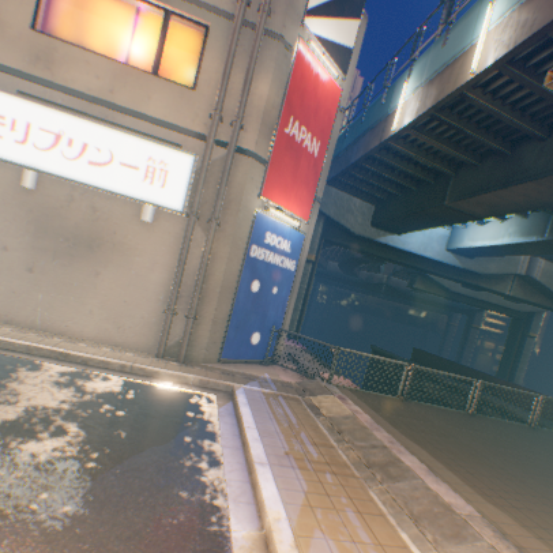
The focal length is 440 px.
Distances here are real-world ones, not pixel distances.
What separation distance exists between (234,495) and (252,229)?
8264mm

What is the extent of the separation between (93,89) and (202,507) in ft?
33.7

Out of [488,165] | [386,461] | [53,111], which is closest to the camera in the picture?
[386,461]

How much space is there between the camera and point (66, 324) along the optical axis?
1142cm

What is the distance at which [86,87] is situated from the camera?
11.5 m

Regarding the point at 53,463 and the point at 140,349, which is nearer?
the point at 53,463

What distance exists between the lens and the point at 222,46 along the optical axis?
1200cm

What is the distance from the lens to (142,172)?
11.5m

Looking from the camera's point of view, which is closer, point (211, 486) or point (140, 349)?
point (211, 486)

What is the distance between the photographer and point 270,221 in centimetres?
1309

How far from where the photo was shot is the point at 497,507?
586 centimetres

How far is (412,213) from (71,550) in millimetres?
20734

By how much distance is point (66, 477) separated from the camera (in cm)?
497

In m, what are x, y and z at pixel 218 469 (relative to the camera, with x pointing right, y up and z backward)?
(-0.82, -2.78, -6.03)

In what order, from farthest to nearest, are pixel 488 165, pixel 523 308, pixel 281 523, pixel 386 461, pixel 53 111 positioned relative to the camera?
pixel 523 308
pixel 488 165
pixel 53 111
pixel 386 461
pixel 281 523

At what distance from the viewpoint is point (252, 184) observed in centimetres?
1231

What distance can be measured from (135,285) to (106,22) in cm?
646

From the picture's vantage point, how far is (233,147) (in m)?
11.7

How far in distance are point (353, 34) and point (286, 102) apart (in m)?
4.04

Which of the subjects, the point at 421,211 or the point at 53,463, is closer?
the point at 53,463

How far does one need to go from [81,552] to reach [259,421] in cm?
450

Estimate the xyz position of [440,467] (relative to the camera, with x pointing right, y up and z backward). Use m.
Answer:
(2.92, -3.39, -7.11)

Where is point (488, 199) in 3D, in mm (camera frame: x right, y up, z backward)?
(8107, 2845, -16467)
